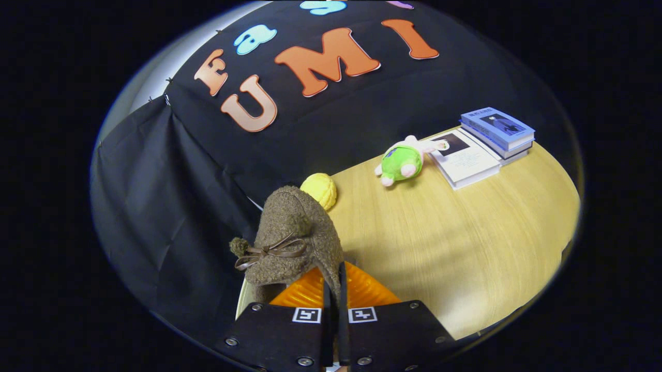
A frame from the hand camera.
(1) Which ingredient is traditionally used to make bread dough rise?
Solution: Yeast.
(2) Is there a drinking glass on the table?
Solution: No, there is not.
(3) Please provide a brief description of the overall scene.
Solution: A gripper is positioned over a light wooden table, with a brown fuzzy item with a bow directly in front of it. A round yellow object, a plush toy and several books are also present. Behind the table hangs a black cloth backdrop decorated with large, colorful letters.
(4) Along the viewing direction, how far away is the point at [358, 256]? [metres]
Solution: 0.392 meters
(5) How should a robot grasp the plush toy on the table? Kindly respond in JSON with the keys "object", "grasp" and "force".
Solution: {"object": "plush toy", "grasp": "close the jaws around the middle of its body", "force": "gentle"}
